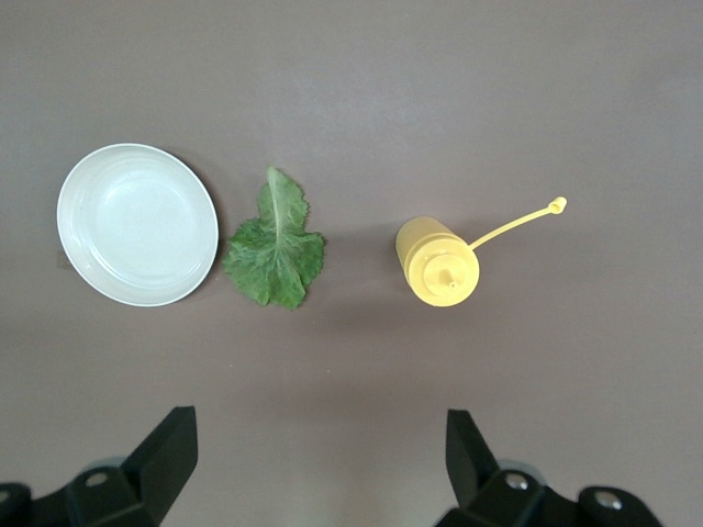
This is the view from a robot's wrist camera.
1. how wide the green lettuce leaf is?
0.112 m
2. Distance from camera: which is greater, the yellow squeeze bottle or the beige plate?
the beige plate
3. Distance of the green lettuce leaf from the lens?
0.516 m
